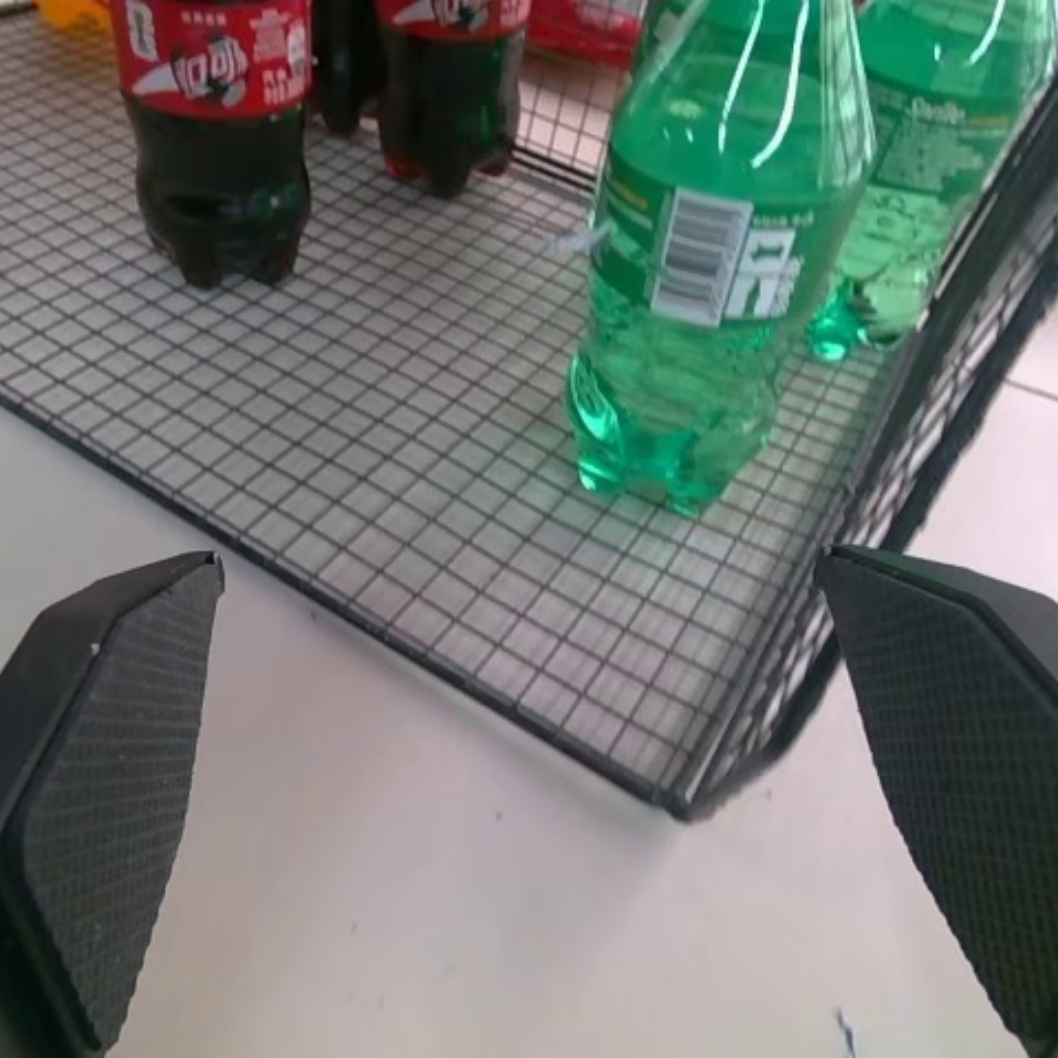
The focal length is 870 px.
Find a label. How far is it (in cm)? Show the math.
Pixel: (197, 60)
Opposite edges: (120, 59), (309, 59)
Apparent size = 309 − 120 = 189 px
Physical size ≈ 5.7 cm
Distance = focal length × physical size / apparent size = 870 × 5.7 / 189 = 26.2 cm
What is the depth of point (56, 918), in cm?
6.0
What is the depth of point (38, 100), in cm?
41.7
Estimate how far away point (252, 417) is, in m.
0.28
